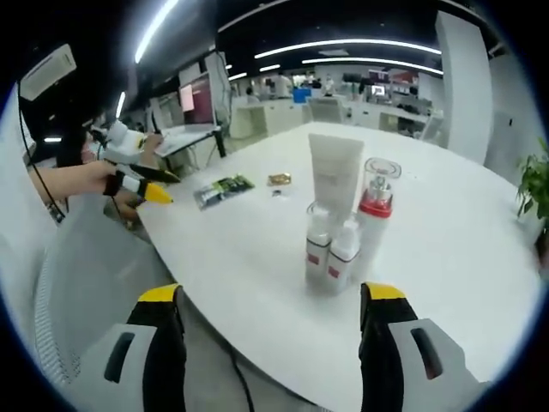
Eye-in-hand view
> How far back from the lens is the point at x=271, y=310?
21.6 cm
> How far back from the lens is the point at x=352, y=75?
364.4 cm
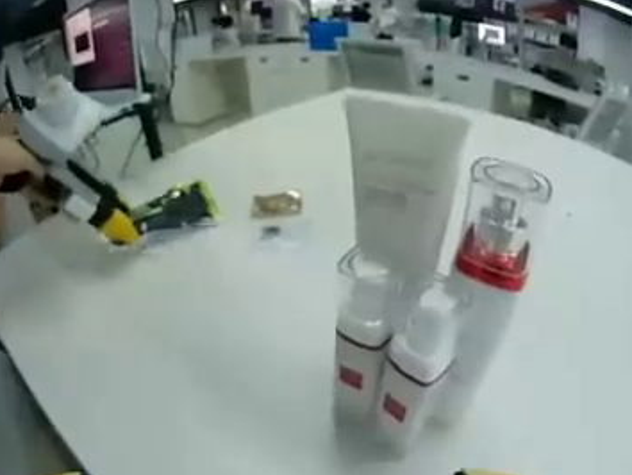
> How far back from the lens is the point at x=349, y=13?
457.2 cm
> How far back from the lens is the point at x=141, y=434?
21.6 cm
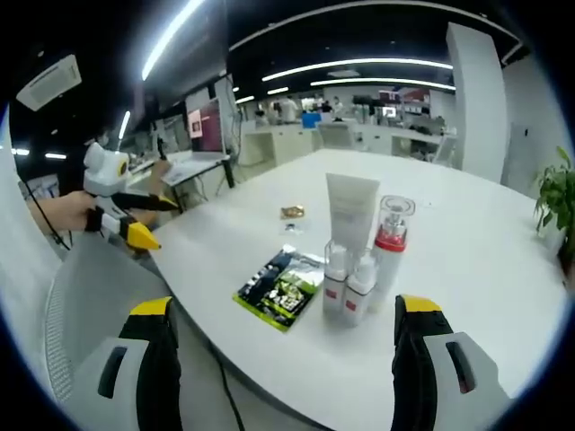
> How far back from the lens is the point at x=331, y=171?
78.6 cm
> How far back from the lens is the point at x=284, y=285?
30.8 cm
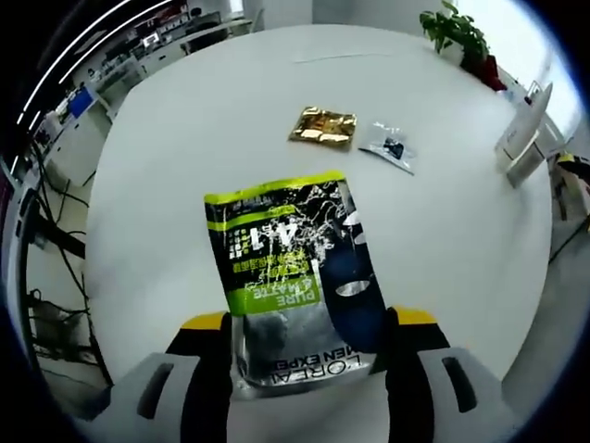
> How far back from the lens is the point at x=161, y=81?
37.2 cm
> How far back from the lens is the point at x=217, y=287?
13.0 cm
